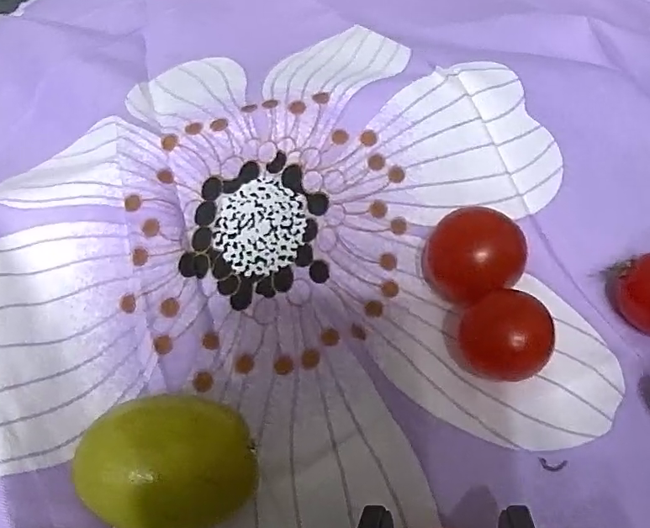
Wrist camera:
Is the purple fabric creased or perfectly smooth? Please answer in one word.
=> Creased
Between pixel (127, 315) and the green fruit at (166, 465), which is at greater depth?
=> pixel (127, 315)
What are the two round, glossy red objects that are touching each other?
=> They are two small red tomatoes.
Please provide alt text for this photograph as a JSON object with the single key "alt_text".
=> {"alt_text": "A smooth, oval green fruit and three small red tomatoes, one partly out of view, on a purple cloth printed with a large white flower."}
